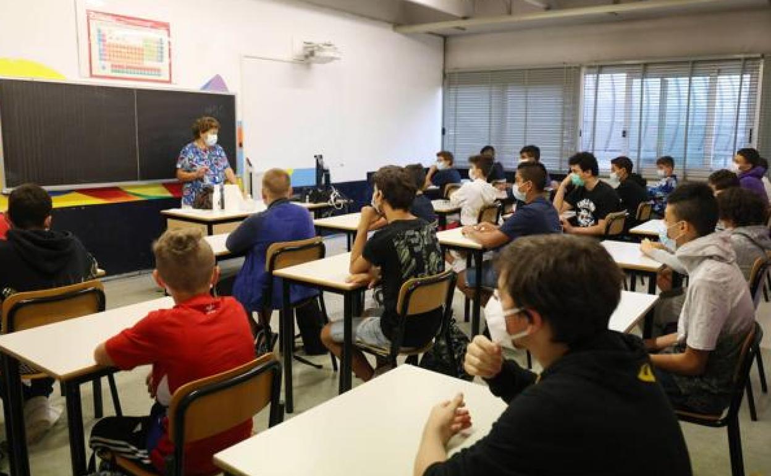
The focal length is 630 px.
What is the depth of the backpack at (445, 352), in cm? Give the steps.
Edges: (453, 317), (453, 377)
Physical size: about 30.0 cm
Apparent size = 377 - 317 = 60 px
Distance from the camera = focal length * physical size / apparent size = 630 * 30.0 / 60 = 315.0 cm
